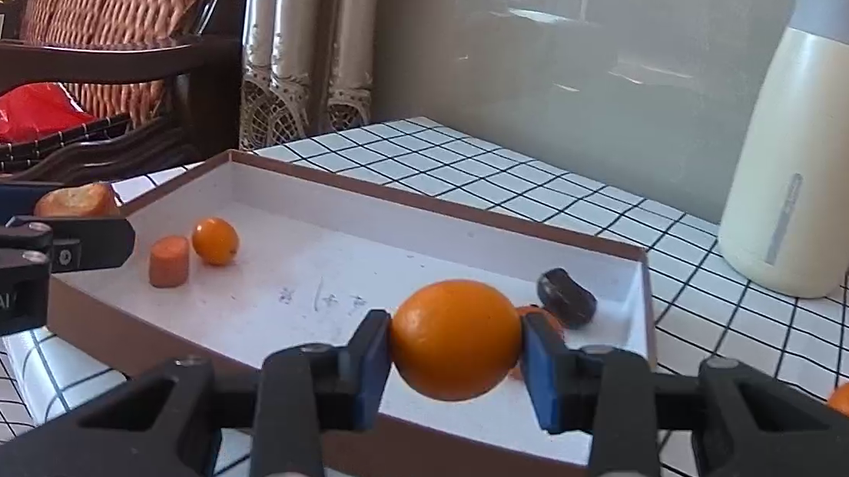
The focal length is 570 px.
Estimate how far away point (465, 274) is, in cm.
40.9
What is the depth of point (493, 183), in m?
0.594
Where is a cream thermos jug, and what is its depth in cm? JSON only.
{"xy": [810, 164], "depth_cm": 40.1}
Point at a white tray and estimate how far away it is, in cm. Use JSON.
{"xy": [332, 248], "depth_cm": 41.6}
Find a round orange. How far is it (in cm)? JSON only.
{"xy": [456, 338], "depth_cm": 13.2}
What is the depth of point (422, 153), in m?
0.656
